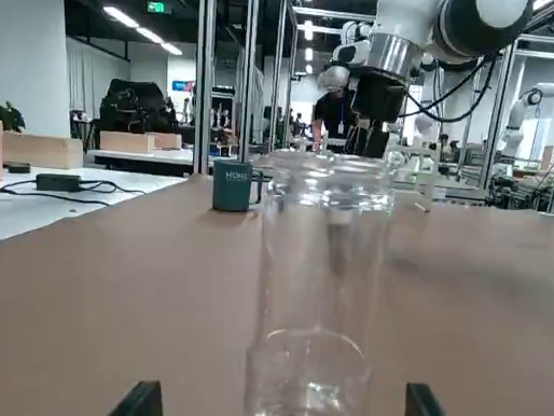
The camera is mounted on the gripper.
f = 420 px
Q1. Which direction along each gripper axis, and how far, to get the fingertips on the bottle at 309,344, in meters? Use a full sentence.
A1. Your fingertips get to the bottle at 309,344 if you move the hand 0.008 m right, 0.012 m up and 0.014 m forward.

